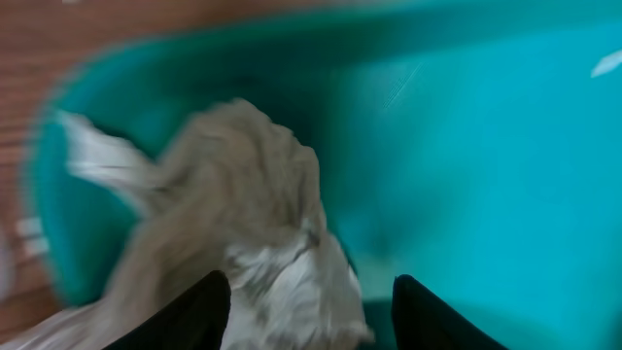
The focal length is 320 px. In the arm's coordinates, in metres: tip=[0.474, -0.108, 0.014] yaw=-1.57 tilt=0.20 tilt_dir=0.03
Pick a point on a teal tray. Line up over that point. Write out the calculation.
Teal tray: pixel (441, 98)
Where the gripper would land: (309, 270)
Gap right in the picture: about 0.040 m
Gap up in the picture: about 0.056 m
Picture right, in the arm's axes = (cos(yaw), sin(yaw)) = (cos(-1.57), sin(-1.57)) = (0.001, -1.000)
Picture up, in the arm's axes = (-sin(yaw), cos(yaw)) = (1.000, 0.001)
Move = gap right * picture right + gap up * picture up = 0.040 * (0.001, -1.000) + 0.056 * (1.000, 0.001) = (0.056, -0.040) m
New position = tip + move = (0.474, -0.108) + (0.056, -0.040) = (0.530, -0.148) m
Distance to move = sqrt(0.056^2 + (-0.040)^2) = 0.069 m
Lined up to begin with (within 0.02 m)? 0.069 >= 0.02, so no
